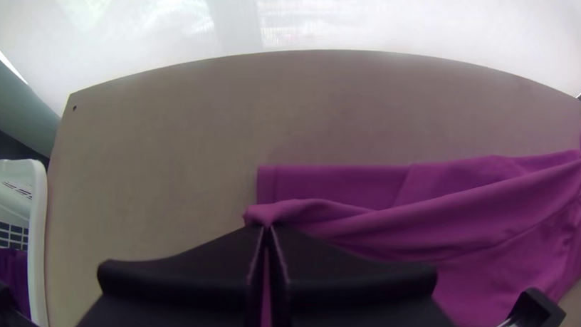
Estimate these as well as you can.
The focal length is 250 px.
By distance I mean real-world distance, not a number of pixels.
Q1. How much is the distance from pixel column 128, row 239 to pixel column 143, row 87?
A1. The 3D distance between pixel column 128, row 239 and pixel column 143, row 87 comes to 141 millimetres.

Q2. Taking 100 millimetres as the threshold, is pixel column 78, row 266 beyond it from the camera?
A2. Yes.

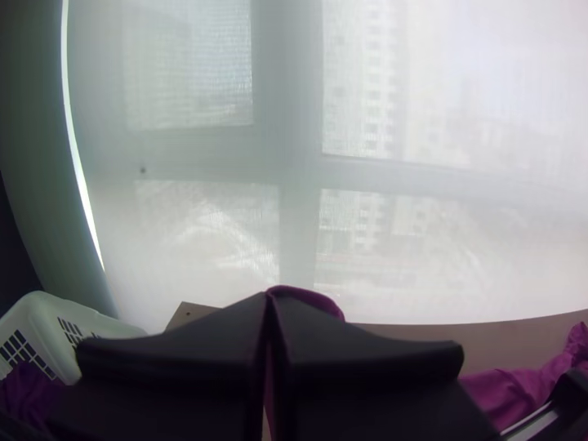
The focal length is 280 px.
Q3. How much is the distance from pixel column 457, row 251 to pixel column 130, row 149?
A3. The 3D distance between pixel column 457, row 251 and pixel column 130, row 149 comes to 767 millimetres.

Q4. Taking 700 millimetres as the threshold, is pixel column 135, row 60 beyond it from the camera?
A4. No.

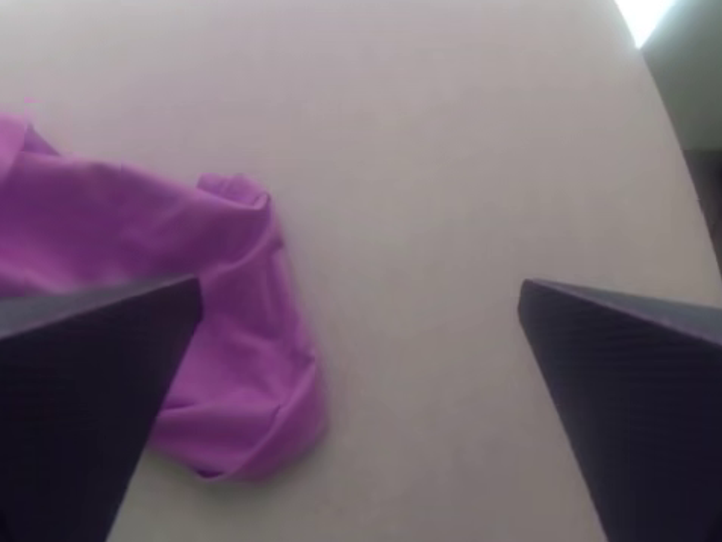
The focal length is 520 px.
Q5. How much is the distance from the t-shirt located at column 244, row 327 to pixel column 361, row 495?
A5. The 3D distance between the t-shirt located at column 244, row 327 and pixel column 361, row 495 comes to 122 millimetres.

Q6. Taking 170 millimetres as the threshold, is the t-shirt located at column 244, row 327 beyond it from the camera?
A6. Yes.

